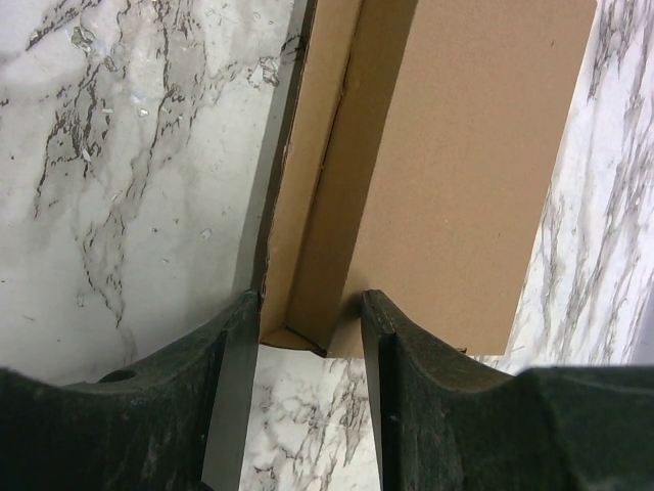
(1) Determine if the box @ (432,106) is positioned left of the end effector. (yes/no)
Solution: No
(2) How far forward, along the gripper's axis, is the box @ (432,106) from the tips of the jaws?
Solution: Something like 5.6 centimetres.
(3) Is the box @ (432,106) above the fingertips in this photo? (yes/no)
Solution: Yes.
